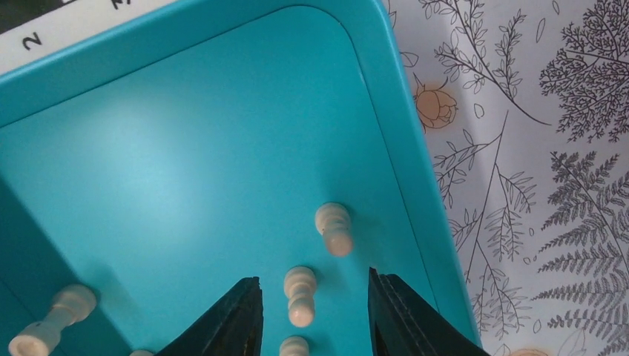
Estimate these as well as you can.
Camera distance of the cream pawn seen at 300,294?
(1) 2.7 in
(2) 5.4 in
2
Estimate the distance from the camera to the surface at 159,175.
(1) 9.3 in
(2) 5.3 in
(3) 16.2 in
2
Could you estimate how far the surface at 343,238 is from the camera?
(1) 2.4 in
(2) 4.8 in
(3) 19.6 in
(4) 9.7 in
2
